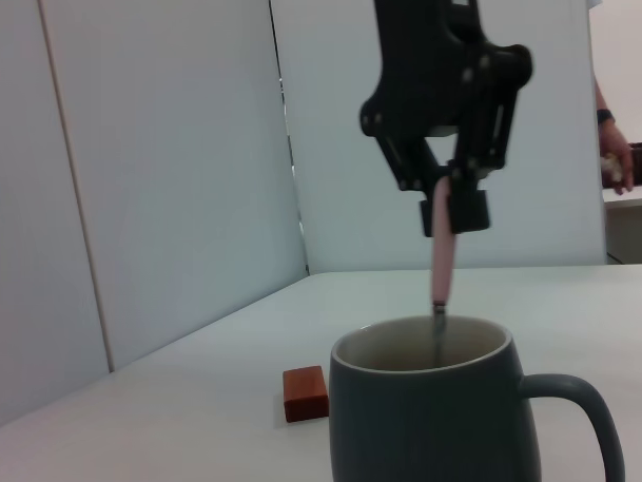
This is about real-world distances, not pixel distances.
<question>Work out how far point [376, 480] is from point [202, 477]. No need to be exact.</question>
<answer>155mm</answer>
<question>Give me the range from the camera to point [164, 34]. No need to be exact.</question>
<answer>706mm</answer>
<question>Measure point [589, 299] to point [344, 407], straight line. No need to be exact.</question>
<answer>429mm</answer>
